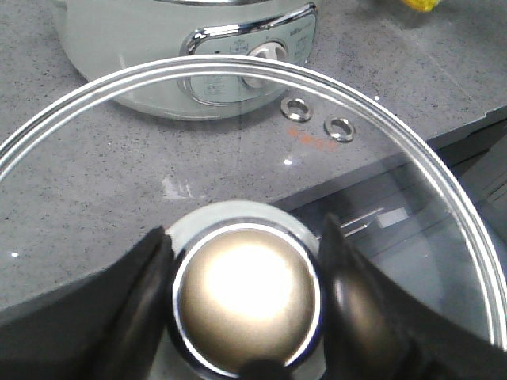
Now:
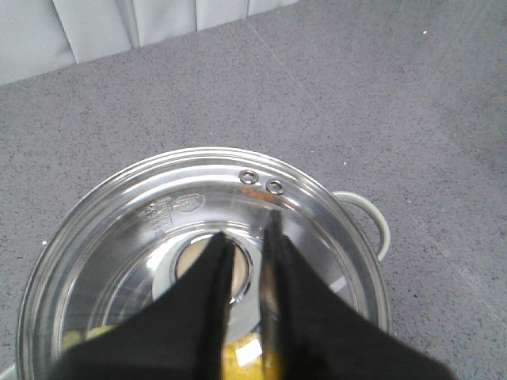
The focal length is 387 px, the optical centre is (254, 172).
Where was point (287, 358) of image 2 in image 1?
on the gripper
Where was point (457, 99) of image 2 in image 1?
out of view
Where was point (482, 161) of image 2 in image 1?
out of view
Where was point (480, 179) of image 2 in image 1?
out of view
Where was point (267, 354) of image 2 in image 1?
on the gripper
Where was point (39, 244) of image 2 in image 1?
out of view
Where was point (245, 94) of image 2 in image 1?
out of view
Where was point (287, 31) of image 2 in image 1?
out of view
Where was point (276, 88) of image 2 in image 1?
out of view
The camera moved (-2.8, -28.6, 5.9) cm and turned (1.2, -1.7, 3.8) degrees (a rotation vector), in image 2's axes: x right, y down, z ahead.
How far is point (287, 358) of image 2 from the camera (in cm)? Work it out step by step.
Match in image 1: it moves with the camera, so can't triangulate
Depth ≈ 7.9 cm
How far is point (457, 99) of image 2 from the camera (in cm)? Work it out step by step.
Match in image 1: out of view, so can't triangulate
Depth ≈ 58.6 cm
